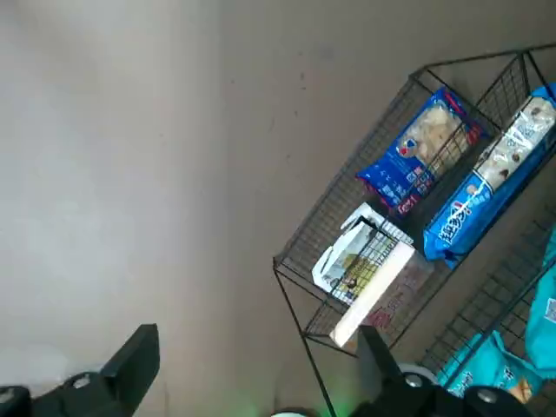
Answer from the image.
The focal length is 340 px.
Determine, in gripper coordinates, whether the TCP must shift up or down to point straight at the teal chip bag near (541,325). It's down in the gripper's frame.
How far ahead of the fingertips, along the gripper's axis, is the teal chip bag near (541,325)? Still 7.8cm.
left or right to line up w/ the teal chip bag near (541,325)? Should be right.
